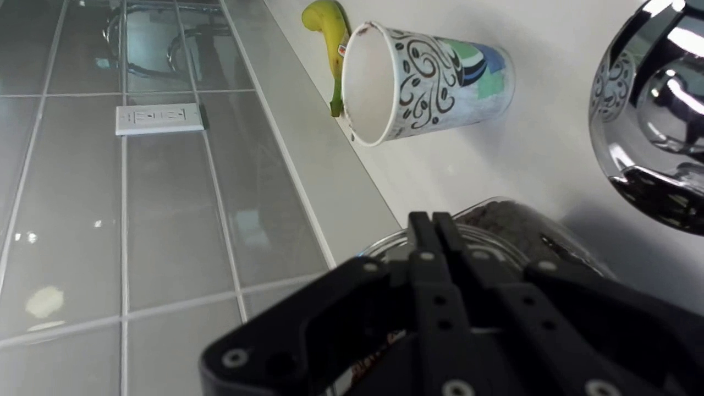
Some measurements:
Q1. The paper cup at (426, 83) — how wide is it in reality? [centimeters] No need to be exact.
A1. 7

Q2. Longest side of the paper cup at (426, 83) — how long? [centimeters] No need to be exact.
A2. 13

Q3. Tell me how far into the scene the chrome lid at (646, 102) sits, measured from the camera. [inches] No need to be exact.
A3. 8

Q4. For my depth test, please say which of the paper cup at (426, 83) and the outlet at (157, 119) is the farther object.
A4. outlet

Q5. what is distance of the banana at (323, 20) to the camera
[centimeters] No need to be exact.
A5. 58

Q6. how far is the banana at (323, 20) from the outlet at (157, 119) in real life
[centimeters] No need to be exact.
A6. 29

